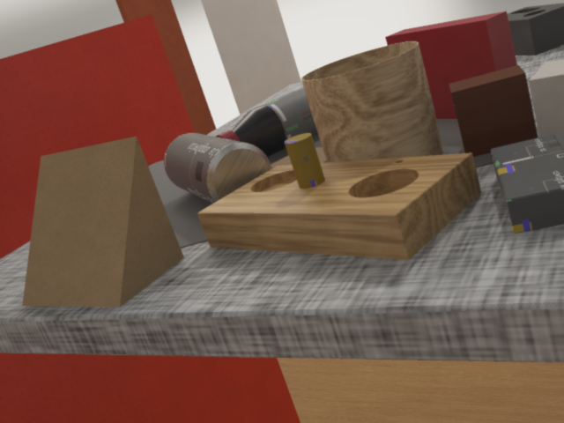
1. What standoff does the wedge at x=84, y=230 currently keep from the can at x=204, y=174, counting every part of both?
around 2.1 inches
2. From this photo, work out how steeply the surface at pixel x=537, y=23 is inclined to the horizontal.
around 90°
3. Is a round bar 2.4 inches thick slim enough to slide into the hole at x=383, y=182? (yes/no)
no
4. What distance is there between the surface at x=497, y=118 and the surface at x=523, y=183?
around 4.7 inches
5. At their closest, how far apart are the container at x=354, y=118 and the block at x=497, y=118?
around 0.5 inches
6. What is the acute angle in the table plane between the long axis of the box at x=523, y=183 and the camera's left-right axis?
around 78°
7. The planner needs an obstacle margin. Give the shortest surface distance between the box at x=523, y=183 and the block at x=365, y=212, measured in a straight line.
around 0.4 inches
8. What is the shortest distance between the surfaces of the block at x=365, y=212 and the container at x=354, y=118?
around 0.3 inches
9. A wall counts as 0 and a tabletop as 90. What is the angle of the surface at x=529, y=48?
around 1°
